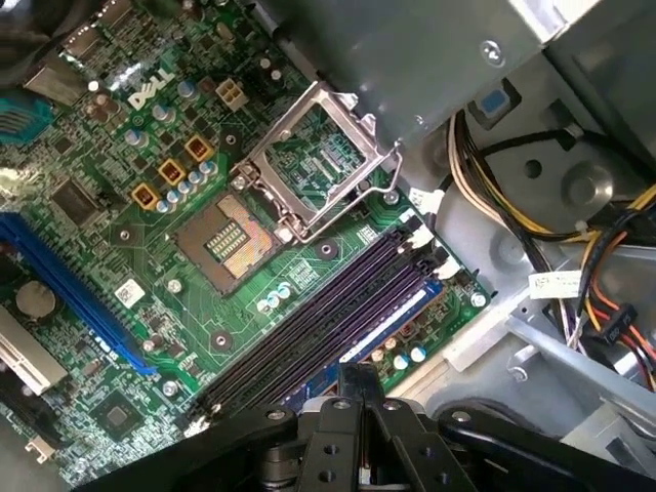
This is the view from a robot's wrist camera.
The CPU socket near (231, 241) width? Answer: Edge to edge, the CPU socket near (231, 241) spans 0.039 meters.
